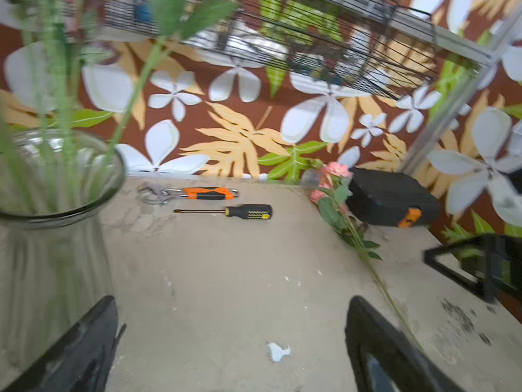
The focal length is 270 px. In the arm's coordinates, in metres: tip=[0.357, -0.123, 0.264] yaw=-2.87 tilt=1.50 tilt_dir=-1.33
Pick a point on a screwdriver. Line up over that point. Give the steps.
Screwdriver: at (248, 211)
Where the gripper would land: below the image
Gap right in the image: about 0.108 m
Gap up in the image: about 0.332 m
Image right, in the arm's axes = (cos(yaw), sin(yaw)) = (cos(-2.87), sin(-2.87)) = (-0.963, -0.268)
Image up, in the arm's axes = (-sin(yaw), cos(yaw)) = (0.268, -0.963)
Move = gap right * image right + gap up * image up = 0.108 * (-0.963, -0.268) + 0.332 * (0.268, -0.963) = (-0.015, -0.349) m
Goal = tip + move = (0.357, -0.123) + (-0.015, -0.349) = (0.342, -0.472) m
Distance to move = sqrt((-0.015)^2 + (-0.349)^2) = 0.349 m
Lined up to begin with (within 0.02 m)? 0.349 >= 0.02, so no
